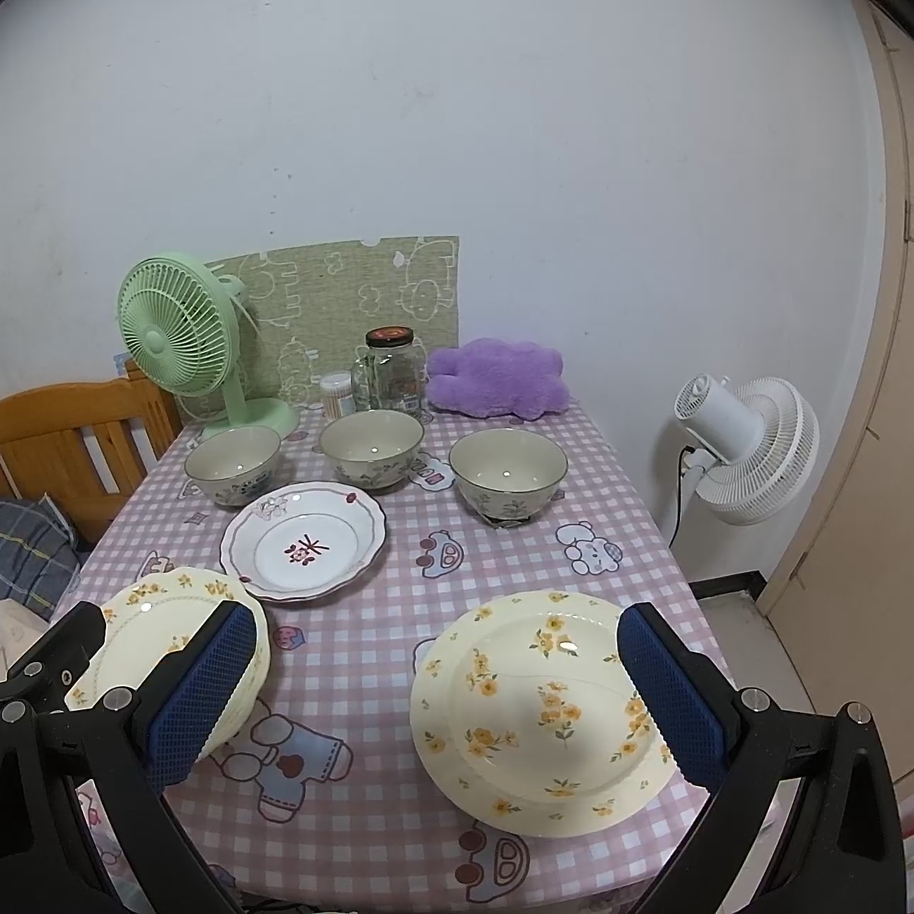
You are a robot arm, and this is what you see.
The maximum extent of the purple plush toy is roughly 0.21m.
The purple plush toy and the cream flowered plate located at (536, 731) differ in depth, and the closer of them is the cream flowered plate.
The estimated depth of the green desk fan from the camera is 0.44m.
